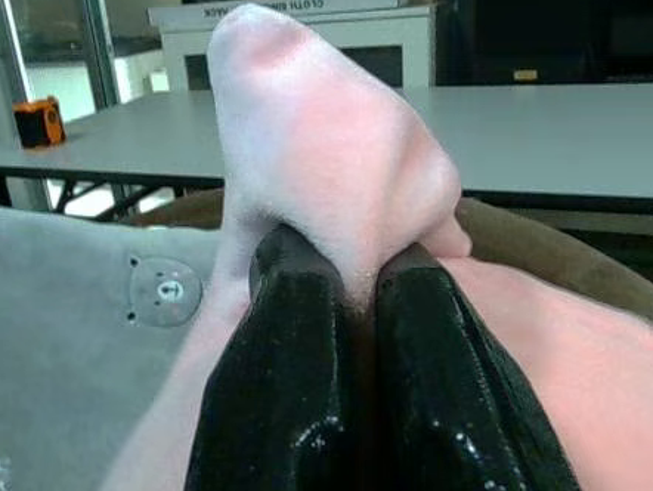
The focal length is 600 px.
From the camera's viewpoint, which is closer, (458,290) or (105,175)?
(458,290)

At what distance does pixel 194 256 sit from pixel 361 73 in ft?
1.75

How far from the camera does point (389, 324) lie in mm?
71

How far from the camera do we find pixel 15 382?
53.9cm

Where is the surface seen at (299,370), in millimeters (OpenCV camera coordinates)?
(-3, 13, 62)

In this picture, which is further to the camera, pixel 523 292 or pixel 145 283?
pixel 145 283

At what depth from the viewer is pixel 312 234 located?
3.30 inches

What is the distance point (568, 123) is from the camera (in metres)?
0.95

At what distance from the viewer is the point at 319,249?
0.08 m

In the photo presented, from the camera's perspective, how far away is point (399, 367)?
0.07 m

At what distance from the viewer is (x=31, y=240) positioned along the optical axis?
0.55 metres

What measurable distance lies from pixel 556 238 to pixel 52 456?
52.9 cm

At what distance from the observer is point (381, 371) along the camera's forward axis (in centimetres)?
7.1

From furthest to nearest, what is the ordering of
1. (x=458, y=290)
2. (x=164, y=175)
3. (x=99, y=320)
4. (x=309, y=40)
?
(x=164, y=175)
(x=99, y=320)
(x=309, y=40)
(x=458, y=290)

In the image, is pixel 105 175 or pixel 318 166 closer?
pixel 318 166

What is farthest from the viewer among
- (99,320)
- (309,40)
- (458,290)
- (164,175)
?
(164,175)

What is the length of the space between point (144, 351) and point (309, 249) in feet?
1.73

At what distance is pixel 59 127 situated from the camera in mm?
1058

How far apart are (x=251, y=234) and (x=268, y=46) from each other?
31mm

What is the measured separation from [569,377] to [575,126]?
920mm

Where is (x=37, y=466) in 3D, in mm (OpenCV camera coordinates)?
(-261, 200, 536)

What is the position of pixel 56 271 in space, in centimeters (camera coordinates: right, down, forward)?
(-25.4, 2.5, 54.9)
